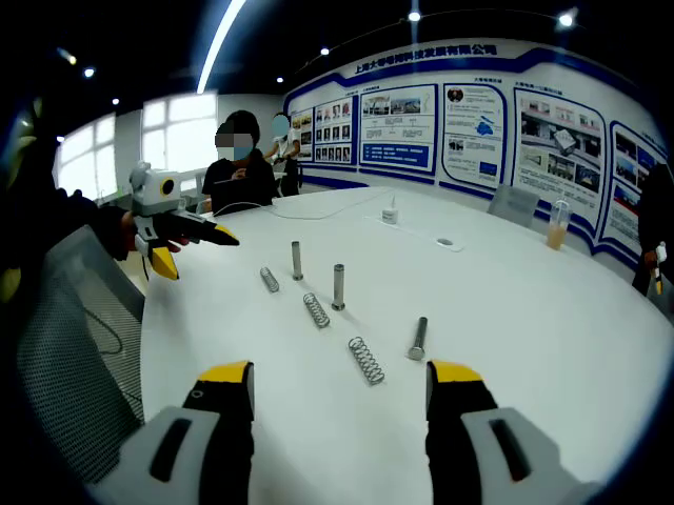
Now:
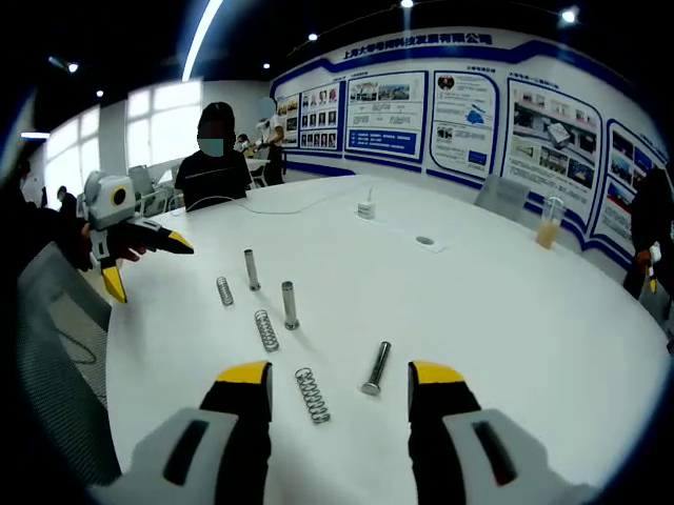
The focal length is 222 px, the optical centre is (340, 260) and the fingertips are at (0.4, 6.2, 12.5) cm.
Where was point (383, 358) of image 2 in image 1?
[423, 329]
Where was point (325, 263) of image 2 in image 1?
[360, 259]
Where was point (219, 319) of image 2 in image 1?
[265, 304]
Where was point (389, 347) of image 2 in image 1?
[426, 321]
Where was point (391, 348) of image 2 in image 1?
[427, 323]
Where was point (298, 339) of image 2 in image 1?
[345, 317]
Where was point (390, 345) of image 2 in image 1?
[426, 320]
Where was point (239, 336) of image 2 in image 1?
[287, 317]
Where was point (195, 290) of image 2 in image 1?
[238, 280]
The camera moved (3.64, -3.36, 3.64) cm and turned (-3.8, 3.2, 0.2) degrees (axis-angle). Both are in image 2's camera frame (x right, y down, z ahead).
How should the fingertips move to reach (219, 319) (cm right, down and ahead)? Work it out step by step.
In image 1: (265, 304)
Lens distortion: too large to triangulate
Depth by eye: about 23.5 cm
Right of the camera: about -14.7 cm
Down from the camera: about 7.2 cm
From the fingertips = (right, down, depth) - fingertips = (-14.7, 7.2, 23.5) - (0.4, 6.2, 12.5) = (-15.1, 1.0, 11.0) cm
Between the fingers? no
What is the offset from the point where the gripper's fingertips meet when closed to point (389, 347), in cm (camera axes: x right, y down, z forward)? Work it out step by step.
In image 1: (426, 321)
Lens distortion: small
Without the rotation = (426, 321) rotated by (3.8, -3.2, -0.2) degrees = (411, 304)
Shift in y = 304 - 347 = -43 px
Pixels from centre = 304 - 260 = 44 px
Depth = (focal length * move down - pixels from centre * move ahead) / shift = (222 * (-3.36) - 44 * 3.64) / (-43) = (-745.92 - 160.16) / (-43) = -906.08 / (-43) = 21.1 cm
Right of the camera: about 4.9 cm
Down from the camera: about 8.9 cm
From the fingertips = (right, down, depth) - fingertips = (4.9, 8.9, 21.1) - (0.4, 6.2, 12.5) = (4.5, 2.7, 8.6) cm
Between the fingers? no
